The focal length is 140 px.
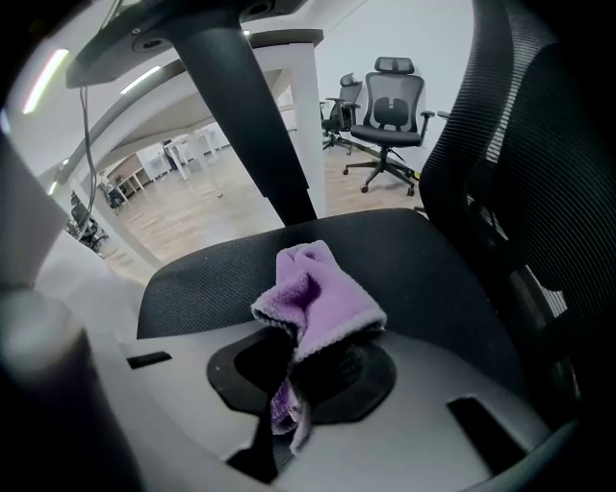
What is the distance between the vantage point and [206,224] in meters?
1.048

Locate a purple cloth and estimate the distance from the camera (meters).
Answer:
(317, 294), 0.099 meters

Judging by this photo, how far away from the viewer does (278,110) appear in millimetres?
106

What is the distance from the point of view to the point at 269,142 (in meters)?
0.121

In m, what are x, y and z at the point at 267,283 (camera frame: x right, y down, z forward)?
(-0.038, 0.036, 0.126)

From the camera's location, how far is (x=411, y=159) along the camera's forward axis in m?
1.156

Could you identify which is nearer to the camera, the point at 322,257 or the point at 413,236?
the point at 322,257

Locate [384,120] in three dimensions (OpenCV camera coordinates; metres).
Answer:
(0.684, -1.124, 1.004)

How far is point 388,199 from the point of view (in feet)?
3.303

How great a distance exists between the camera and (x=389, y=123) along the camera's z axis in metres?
1.004

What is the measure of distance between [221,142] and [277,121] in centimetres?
486.0

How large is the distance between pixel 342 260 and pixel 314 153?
0.324m

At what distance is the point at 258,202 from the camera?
115.3 centimetres

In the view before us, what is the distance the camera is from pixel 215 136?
3095 millimetres

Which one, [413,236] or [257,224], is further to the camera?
[257,224]

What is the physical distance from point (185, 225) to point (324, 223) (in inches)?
58.33

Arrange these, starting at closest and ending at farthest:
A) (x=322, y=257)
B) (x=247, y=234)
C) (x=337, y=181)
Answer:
1. (x=322, y=257)
2. (x=247, y=234)
3. (x=337, y=181)

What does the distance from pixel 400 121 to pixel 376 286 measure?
157.9cm
